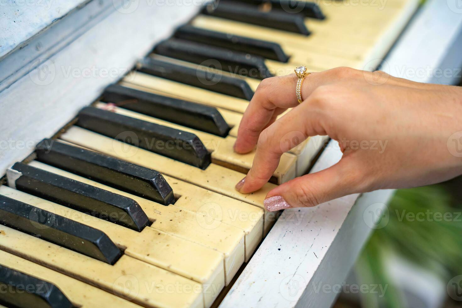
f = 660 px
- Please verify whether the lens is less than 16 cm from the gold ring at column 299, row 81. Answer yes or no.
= no
